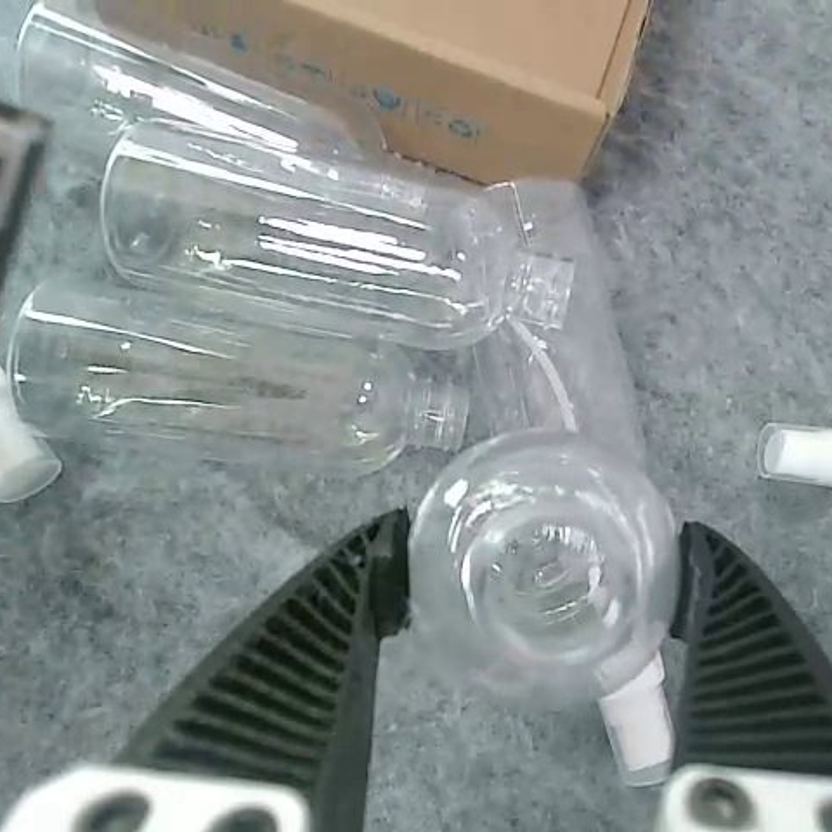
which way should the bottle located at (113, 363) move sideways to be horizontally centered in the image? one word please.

right

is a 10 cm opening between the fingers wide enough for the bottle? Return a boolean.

true

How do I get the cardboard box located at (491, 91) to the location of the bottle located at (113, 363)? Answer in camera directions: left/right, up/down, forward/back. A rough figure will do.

left by 11 cm / down by 7 cm / forward by 1 cm

